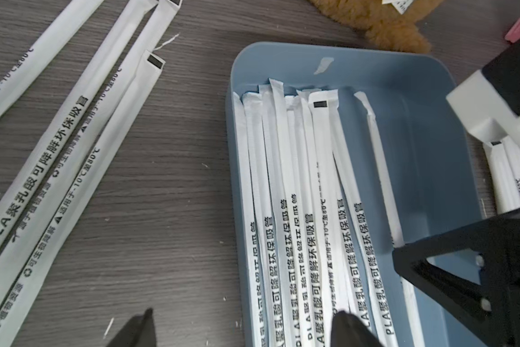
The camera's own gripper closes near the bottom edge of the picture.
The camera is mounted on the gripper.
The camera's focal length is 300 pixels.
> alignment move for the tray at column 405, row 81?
The in-plane displacement between the gripper axis and the tray amounts to 5.5 inches right and 1.3 inches up.
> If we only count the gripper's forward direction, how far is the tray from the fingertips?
Along where the gripper points, the separation between its tips and the tray is 7.4 inches.
